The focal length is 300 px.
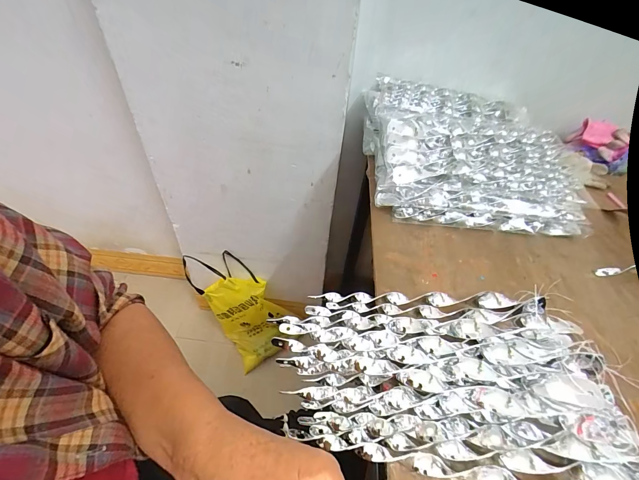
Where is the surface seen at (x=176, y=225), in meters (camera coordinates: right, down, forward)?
(-0.414, -0.042, 0.878)

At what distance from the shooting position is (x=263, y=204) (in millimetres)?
786

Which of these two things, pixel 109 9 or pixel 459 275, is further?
pixel 109 9

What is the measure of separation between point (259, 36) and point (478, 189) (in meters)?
0.464

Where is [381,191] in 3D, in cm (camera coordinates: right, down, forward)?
(10.2, -8.0, 50.2)

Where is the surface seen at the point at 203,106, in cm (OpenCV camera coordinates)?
(-24.0, -27.5, 63.0)

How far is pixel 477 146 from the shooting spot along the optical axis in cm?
49.4

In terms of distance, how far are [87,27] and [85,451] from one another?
0.804 meters

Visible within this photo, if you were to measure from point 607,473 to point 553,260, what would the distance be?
292 mm

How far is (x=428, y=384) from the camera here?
0.268m

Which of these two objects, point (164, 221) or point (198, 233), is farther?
point (164, 221)

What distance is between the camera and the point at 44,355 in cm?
17.8

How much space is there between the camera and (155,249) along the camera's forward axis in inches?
45.84

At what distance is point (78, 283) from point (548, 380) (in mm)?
404

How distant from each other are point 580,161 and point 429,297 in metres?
0.581

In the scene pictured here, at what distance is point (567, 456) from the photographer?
9.95 inches

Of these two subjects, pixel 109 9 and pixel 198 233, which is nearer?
pixel 109 9

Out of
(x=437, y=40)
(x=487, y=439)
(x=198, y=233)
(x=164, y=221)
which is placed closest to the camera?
(x=487, y=439)

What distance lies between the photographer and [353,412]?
0.275m

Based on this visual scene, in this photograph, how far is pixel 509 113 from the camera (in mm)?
612

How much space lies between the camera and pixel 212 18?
1.738ft

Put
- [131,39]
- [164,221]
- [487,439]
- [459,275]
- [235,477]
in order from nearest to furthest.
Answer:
1. [235,477]
2. [487,439]
3. [459,275]
4. [131,39]
5. [164,221]

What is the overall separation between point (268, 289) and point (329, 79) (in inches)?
26.48
